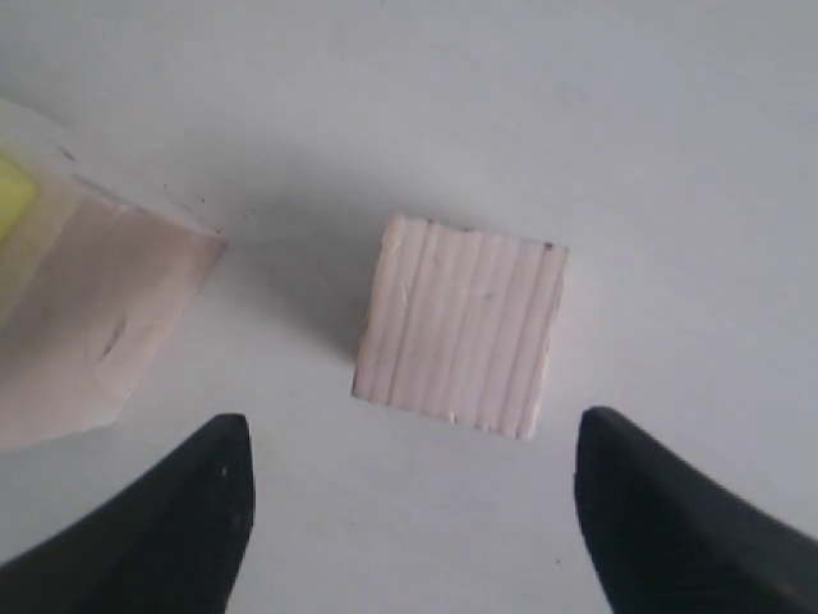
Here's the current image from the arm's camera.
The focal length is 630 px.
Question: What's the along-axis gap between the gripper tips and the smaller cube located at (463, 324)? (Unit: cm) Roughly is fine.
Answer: 5 cm.

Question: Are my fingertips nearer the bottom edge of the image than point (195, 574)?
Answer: Nope.

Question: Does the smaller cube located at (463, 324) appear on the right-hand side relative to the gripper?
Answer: Yep.

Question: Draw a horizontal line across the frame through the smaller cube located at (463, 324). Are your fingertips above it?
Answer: Nope.

